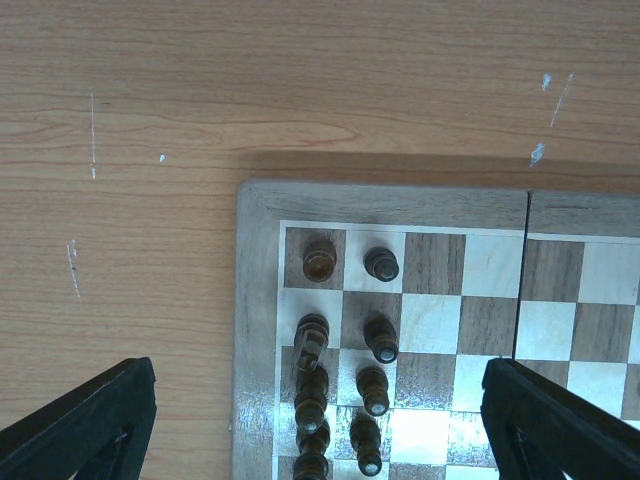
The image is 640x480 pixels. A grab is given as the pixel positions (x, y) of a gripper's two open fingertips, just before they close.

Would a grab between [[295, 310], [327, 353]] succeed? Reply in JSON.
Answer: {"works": true}

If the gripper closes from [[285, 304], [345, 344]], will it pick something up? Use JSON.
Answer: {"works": true}

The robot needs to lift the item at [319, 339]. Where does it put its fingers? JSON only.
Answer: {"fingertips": [[295, 300], [325, 363]]}

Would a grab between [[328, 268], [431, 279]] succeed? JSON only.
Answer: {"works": false, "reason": "blocked"}

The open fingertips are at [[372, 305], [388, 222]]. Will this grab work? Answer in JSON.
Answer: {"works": true}

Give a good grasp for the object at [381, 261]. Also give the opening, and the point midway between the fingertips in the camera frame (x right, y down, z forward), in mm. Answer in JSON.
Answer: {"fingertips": [[379, 312], [383, 214]], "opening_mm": 48, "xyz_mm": [31, 11, 190]}

